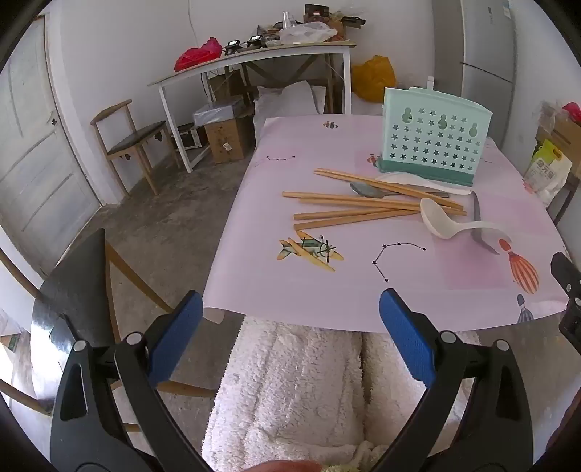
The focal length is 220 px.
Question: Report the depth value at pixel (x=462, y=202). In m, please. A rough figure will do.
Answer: Its depth is about 0.29 metres.

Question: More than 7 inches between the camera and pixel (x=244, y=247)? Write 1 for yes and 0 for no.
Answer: 1

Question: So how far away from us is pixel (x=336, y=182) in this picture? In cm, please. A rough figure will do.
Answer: About 35 centimetres.

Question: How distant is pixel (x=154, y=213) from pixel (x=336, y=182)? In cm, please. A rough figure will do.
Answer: About 121 centimetres, straight-line.

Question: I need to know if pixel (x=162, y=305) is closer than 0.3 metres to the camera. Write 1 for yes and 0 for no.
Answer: 0

